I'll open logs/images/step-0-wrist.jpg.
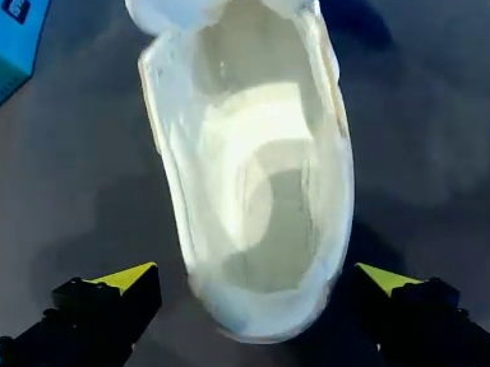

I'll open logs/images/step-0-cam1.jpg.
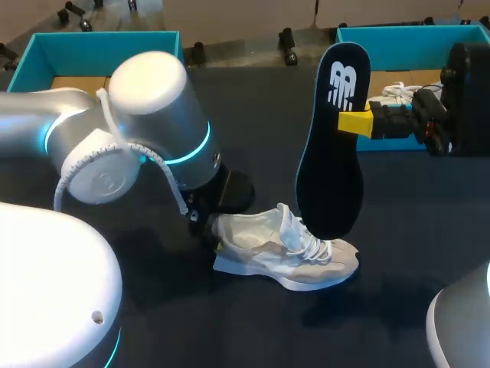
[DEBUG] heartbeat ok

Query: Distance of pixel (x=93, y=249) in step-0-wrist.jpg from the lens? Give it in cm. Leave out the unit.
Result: 22
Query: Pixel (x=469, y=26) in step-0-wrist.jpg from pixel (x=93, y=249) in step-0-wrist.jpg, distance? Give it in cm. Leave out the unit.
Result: 46
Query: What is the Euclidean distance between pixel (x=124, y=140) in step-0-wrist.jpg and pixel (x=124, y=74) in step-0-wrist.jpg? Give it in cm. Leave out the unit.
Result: 7
